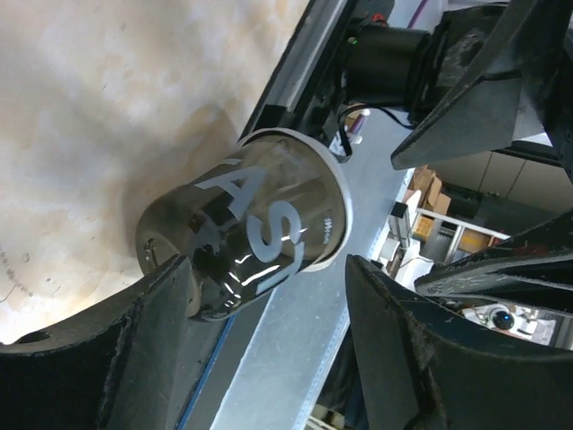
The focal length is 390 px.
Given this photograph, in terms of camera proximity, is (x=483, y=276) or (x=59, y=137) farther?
(x=483, y=276)

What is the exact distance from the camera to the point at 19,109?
12.7 centimetres

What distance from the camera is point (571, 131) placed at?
0.594 ft

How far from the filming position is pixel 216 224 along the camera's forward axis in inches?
6.52

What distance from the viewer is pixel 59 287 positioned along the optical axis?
0.539 ft

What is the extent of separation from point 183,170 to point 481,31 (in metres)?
0.211

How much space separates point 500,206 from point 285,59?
4468 millimetres

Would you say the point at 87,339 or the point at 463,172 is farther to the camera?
the point at 463,172

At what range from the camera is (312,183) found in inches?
7.62

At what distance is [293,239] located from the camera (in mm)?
186

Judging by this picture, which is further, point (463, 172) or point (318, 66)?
point (463, 172)

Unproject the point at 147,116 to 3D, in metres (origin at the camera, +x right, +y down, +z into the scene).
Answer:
(-0.065, -0.046, 0.177)

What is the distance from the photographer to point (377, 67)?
0.299 metres

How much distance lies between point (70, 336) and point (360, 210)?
0.510 metres

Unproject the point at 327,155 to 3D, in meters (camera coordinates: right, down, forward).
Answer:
(0.021, -0.031, 0.201)

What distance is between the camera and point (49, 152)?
0.141 metres

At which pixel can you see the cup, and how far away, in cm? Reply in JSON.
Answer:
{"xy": [257, 224], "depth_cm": 17.3}

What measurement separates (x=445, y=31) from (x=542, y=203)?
177.42 inches
